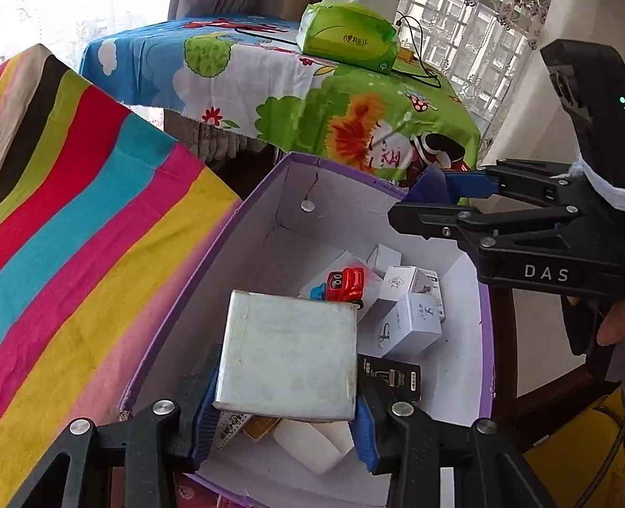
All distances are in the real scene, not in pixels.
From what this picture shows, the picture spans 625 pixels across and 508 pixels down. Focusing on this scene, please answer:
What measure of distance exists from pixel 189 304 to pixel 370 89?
0.302 m

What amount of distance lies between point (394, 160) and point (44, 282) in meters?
0.393

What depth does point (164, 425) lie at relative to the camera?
61 mm

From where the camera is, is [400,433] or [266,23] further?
[266,23]

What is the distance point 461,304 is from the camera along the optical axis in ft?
0.966

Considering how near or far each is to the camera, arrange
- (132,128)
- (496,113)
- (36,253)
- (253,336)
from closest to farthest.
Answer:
(253,336) < (36,253) < (132,128) < (496,113)

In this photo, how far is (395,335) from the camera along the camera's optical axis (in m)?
0.268

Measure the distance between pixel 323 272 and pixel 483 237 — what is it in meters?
0.210

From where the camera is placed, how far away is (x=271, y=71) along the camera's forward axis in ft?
1.061

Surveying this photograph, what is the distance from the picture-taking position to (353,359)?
8.8cm

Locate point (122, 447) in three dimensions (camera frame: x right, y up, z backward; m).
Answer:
(-0.048, -0.050, -0.053)

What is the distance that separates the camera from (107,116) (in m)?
0.225

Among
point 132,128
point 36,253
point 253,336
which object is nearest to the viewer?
point 253,336

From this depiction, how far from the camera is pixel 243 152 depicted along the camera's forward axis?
1.220 m

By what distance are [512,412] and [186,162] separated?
1115 millimetres

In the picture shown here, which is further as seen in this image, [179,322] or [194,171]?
[194,171]

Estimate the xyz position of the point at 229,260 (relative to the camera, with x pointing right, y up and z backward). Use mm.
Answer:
(-72, -5, -248)

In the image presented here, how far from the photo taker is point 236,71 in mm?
332

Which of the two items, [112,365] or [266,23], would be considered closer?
[112,365]

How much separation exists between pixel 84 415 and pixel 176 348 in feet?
0.269

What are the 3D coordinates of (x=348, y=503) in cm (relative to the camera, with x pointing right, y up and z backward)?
(3.9, -21.5, -18.7)

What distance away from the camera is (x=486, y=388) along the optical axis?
0.628 ft

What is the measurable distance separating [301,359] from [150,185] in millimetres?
236
